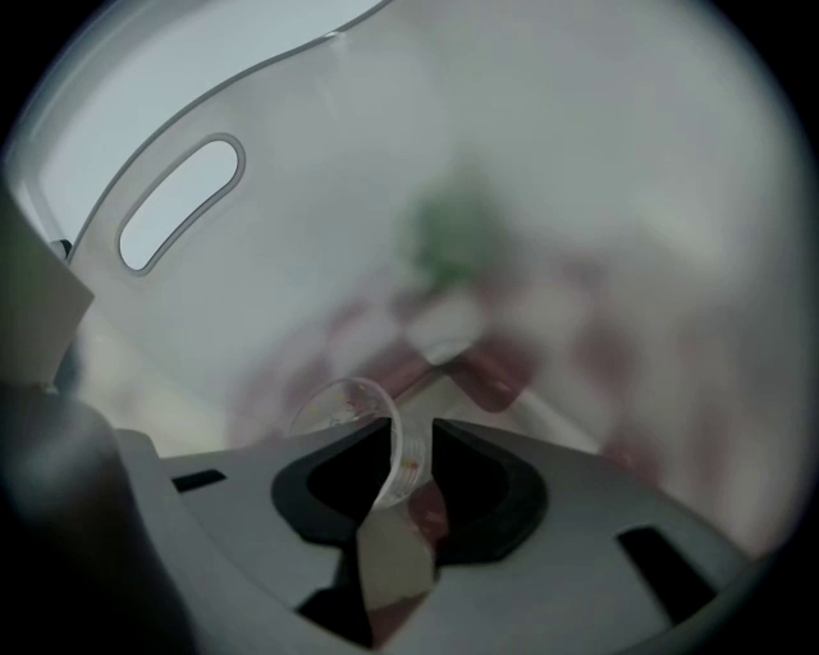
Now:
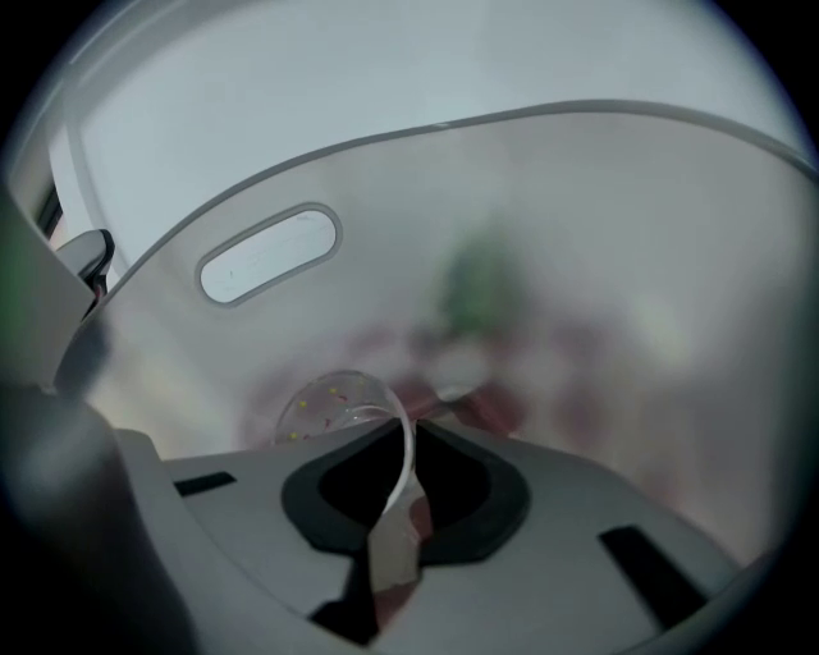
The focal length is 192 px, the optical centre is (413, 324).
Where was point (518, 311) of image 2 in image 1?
[507, 251]
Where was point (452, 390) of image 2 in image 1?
[443, 350]
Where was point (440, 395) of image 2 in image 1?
[430, 359]
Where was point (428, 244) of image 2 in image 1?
[388, 195]
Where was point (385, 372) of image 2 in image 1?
[365, 347]
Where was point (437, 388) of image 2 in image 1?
[424, 350]
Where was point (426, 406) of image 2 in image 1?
[415, 373]
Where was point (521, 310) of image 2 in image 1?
[509, 249]
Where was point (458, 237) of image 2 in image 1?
[422, 182]
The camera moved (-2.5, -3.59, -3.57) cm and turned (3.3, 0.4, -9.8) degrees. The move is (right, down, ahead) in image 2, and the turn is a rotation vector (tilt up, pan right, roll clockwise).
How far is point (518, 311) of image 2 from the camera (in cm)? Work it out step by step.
Same point in image 1: (507, 251)
Lens distortion: too large to triangulate
Depth by eye: about 24.8 cm
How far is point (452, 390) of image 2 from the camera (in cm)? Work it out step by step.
Same point in image 1: (443, 350)
Lens distortion: small
Without the rotation = (443, 350) rotated by (-3.3, -0.4, 9.8) degrees = (436, 366)
Shift in y = 366 - 390 = -24 px
Pixels from centre = 366 - 324 = 42 px
Depth = (focal length * move down - pixels from centre * move ahead) / shift = (192 * (-3.59) - 42 * (-3.57)) / (-24) = (-689.28 - (-149.94)) / (-24) = -539.34 / (-24) = 22.5 cm
